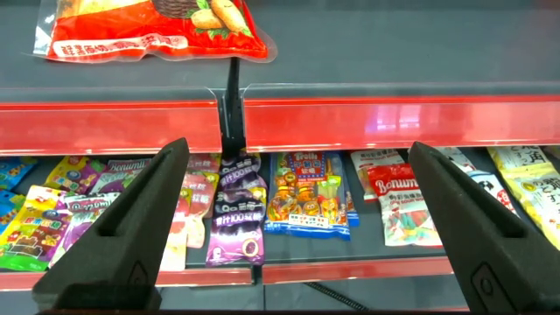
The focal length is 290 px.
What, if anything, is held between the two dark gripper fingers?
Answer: Nothing
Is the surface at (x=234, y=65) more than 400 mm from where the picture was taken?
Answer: no
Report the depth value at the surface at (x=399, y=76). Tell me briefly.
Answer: Close to 225 mm.
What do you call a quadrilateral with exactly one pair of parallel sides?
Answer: A trapezoid (or trapezium)
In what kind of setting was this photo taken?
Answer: It shows store-style shelves stocked with colourful snack or candy packets.
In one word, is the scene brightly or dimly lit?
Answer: Brightly
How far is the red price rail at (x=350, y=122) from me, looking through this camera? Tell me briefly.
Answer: It's 214 mm away.
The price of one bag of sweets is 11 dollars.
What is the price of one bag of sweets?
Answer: One bag of sweets costs 11 dollars.
